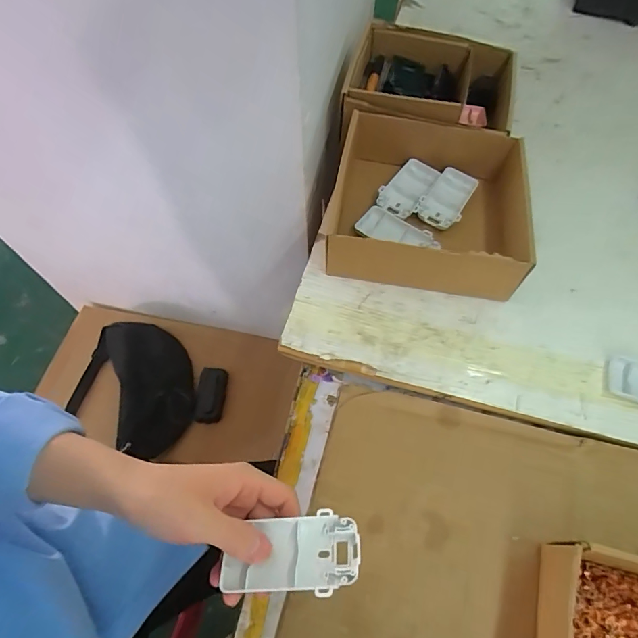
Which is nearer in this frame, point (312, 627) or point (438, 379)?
point (312, 627)

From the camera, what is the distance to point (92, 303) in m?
0.906

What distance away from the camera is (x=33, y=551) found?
15.60 inches

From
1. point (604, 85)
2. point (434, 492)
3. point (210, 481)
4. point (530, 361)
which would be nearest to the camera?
point (210, 481)

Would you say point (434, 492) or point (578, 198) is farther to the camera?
point (578, 198)

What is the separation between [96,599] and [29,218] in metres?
0.567

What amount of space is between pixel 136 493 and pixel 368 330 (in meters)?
0.250

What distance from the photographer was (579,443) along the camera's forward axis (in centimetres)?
37.5

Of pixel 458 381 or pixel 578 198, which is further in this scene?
pixel 578 198

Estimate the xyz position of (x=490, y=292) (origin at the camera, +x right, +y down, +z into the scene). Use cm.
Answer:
(18.6, -2.7, 43.5)

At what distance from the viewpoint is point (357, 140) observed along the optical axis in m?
0.518

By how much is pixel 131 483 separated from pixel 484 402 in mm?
312

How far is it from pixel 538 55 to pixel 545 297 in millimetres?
447

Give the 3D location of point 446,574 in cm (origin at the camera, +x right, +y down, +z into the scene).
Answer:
(10.8, 21.5, 33.3)

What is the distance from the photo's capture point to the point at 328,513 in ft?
0.965

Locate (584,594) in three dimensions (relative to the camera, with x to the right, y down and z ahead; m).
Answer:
(0.206, 0.213, 0.298)

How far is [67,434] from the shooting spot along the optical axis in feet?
1.117

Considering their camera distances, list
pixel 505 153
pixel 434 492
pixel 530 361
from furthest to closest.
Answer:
pixel 505 153 > pixel 530 361 > pixel 434 492

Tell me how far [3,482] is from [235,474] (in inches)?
7.21

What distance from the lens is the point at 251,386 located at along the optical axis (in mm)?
892

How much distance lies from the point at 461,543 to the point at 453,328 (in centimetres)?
20.5

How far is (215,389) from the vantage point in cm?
81.3

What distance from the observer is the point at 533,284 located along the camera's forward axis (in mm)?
458
